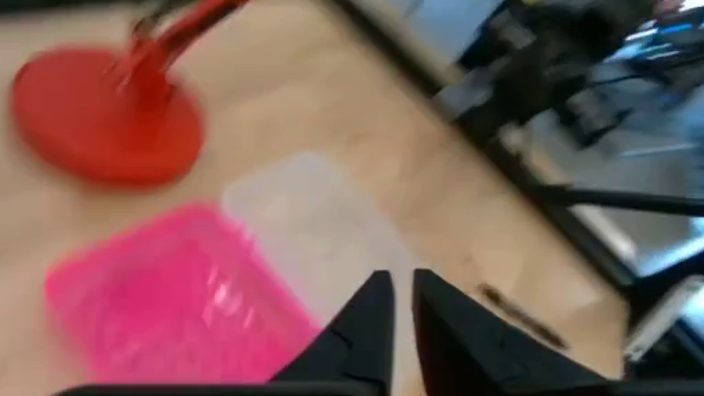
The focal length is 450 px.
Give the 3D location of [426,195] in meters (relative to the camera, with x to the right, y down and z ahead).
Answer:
(0.092, -0.002, 0.558)

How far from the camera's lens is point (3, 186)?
1.010ft

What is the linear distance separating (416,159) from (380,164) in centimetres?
6.8

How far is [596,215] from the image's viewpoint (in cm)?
73.9

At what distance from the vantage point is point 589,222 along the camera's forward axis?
0.713 meters

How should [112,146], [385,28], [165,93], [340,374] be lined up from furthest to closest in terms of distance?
[385,28] > [165,93] > [112,146] > [340,374]

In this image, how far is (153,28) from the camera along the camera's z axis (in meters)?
0.335

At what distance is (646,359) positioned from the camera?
68.8 cm

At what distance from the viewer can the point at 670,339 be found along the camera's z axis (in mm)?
671

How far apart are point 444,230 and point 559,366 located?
0.486 m

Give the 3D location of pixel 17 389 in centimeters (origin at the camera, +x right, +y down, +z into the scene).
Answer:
(-18.9, 10.9, 25.1)

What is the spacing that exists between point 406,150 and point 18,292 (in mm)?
436

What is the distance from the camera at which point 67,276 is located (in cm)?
29.4

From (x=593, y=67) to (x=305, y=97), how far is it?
31.4 centimetres

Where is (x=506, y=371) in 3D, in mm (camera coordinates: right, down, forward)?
(21, 24, 60)

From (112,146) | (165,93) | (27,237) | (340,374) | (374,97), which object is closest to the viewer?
(340,374)

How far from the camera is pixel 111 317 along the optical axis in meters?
0.295

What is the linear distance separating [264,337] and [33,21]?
1.114ft

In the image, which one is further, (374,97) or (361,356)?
(374,97)

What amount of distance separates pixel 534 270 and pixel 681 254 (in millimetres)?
234

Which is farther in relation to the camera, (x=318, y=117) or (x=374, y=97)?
(x=374, y=97)

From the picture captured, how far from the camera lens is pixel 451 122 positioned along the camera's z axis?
693 mm

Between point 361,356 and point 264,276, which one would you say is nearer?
point 361,356
